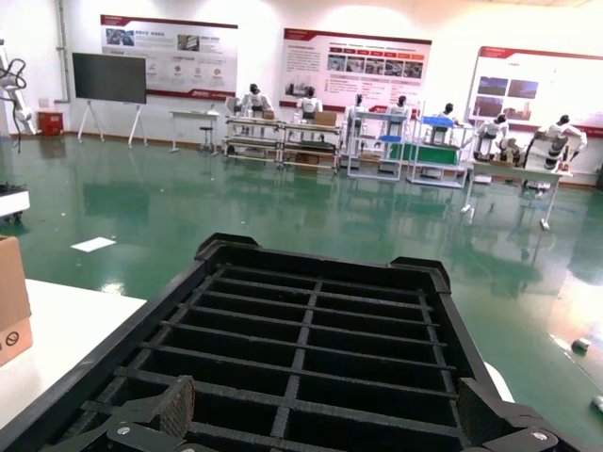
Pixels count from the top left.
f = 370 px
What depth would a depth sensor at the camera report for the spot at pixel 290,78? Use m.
6.18 metres
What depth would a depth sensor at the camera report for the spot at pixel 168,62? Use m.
6.22 metres
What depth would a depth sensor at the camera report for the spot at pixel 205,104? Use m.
6.37 metres
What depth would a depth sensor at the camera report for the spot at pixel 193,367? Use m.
0.34 metres
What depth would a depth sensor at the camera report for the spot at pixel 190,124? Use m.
6.43 metres
